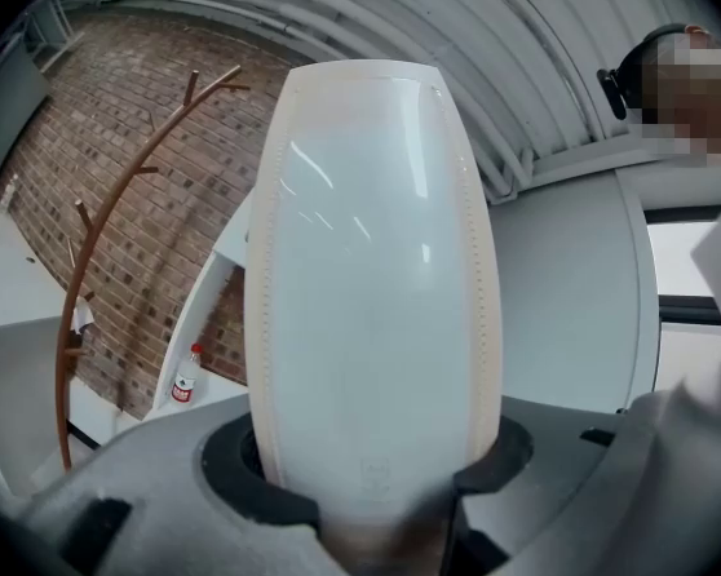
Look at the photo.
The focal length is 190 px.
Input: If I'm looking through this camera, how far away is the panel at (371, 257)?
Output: about 70 mm
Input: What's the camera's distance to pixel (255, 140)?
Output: about 722 mm
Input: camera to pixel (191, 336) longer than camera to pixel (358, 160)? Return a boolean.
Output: true
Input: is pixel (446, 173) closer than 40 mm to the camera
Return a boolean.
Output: false
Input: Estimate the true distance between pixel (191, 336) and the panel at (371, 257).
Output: about 747 mm
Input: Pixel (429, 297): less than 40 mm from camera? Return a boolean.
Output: false
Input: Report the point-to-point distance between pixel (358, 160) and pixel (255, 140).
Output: about 1032 mm
